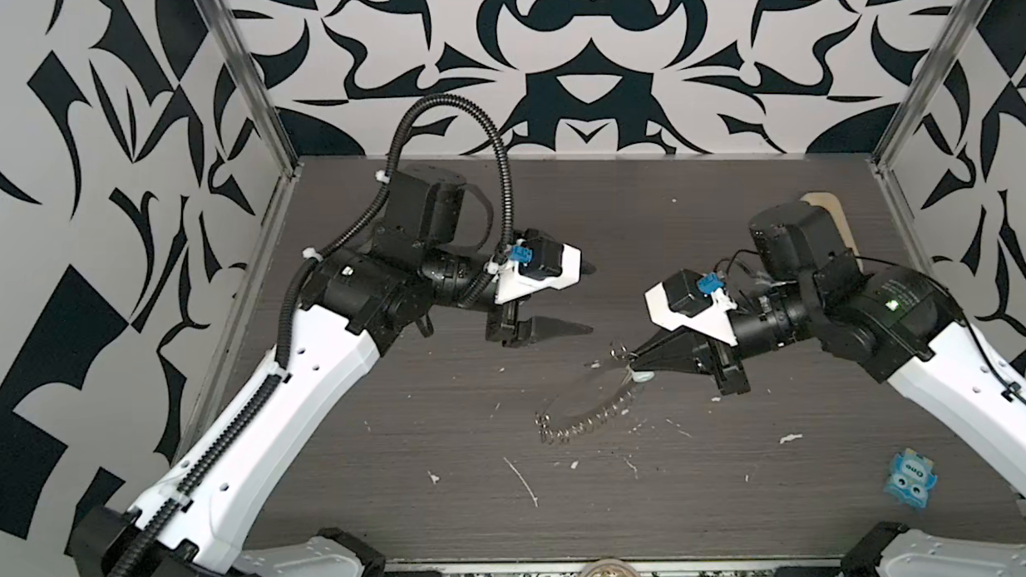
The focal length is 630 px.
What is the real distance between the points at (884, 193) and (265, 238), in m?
1.179
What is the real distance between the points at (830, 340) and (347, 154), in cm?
101.9
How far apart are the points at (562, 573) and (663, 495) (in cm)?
16.5
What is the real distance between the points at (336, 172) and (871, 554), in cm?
105.6
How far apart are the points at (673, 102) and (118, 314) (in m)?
0.931
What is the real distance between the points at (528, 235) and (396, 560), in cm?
48.1
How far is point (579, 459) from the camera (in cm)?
87.2
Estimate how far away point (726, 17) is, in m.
1.043
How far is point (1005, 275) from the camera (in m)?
0.947
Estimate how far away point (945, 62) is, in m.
1.084
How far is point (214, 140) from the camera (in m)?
1.038
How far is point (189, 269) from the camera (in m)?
0.960
